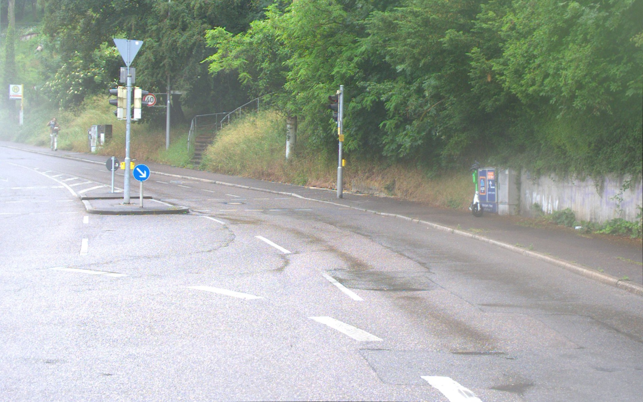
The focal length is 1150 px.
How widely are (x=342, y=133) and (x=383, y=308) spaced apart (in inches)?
969

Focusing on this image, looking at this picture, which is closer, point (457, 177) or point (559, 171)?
point (559, 171)

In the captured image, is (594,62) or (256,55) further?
(256,55)

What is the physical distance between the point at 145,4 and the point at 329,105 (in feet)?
66.3

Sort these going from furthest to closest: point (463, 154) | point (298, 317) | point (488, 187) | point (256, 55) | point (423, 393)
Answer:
point (256, 55)
point (463, 154)
point (488, 187)
point (298, 317)
point (423, 393)

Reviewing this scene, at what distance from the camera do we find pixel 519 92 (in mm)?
23793

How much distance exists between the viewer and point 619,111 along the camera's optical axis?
19.4 meters

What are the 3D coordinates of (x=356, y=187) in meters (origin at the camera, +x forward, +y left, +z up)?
(37.14, -1.21, 0.30)

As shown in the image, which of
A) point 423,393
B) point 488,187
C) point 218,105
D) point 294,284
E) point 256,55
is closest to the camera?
point 423,393

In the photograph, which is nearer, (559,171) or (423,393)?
(423,393)

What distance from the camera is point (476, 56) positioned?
25249 mm

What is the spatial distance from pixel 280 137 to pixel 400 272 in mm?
28415

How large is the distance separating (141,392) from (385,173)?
92.3ft

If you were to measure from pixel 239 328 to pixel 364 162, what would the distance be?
27012 mm

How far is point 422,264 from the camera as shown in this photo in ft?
56.4

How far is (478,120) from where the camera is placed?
89.0 ft

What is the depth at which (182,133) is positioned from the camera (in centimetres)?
5383

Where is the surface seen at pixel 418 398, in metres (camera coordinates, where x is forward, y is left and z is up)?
(7.77, -0.67, -1.36)

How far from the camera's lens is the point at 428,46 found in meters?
26.5

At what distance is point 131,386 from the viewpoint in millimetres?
8038

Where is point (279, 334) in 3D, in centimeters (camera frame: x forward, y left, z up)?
(1039, 36, -124)

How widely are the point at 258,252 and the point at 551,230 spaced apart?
6.82 meters

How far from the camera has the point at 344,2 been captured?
115 ft
